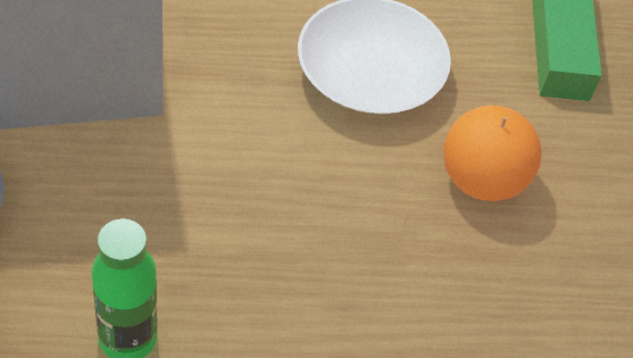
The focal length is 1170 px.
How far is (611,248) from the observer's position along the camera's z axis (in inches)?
36.48

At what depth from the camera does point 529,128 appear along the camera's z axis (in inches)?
35.61

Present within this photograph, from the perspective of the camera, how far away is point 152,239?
88.8 cm

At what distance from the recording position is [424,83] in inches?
38.93

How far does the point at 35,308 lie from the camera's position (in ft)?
2.769

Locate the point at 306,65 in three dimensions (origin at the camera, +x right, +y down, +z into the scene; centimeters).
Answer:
(-0.8, -9.4, 97.1)

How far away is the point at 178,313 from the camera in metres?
0.854

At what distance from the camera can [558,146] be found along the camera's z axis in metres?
0.979

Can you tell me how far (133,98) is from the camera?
3.053 feet

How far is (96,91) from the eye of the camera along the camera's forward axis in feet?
3.001
